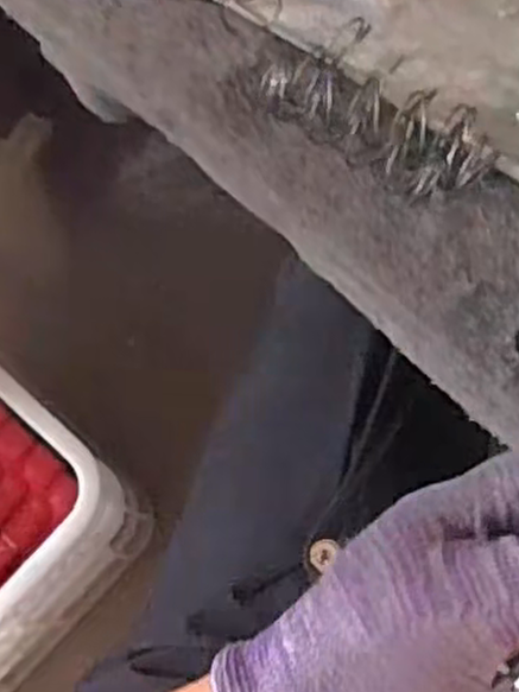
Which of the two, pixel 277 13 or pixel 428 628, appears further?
pixel 277 13

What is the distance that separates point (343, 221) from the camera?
0.347m

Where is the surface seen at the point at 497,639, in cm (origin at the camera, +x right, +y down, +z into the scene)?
(5.9, 7.3, 21.8)

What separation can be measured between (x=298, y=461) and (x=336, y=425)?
0.026 metres

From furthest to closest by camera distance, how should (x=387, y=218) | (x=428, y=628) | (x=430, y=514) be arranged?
1. (x=387, y=218)
2. (x=430, y=514)
3. (x=428, y=628)

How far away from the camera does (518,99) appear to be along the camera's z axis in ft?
1.183

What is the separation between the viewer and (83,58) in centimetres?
37.6

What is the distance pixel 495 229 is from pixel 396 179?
0.141 ft

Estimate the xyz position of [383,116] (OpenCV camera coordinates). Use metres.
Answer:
(0.049, -0.090, 0.355)

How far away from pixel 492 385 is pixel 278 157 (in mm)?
122

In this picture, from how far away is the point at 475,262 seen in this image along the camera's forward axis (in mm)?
342

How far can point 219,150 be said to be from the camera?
362 millimetres

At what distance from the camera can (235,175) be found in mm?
360

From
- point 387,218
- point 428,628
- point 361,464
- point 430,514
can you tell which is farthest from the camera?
point 361,464

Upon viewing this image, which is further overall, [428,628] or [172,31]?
[172,31]

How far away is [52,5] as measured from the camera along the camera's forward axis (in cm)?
37.8

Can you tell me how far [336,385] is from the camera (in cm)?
42.8

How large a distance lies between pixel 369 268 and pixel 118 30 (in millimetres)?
146

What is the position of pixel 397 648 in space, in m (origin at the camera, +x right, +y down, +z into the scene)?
(0.034, 0.076, 0.219)

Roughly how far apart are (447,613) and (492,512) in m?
0.040

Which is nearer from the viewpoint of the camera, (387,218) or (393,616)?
(393,616)

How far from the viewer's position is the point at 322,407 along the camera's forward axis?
0.431m

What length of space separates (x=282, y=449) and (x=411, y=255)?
0.455 feet
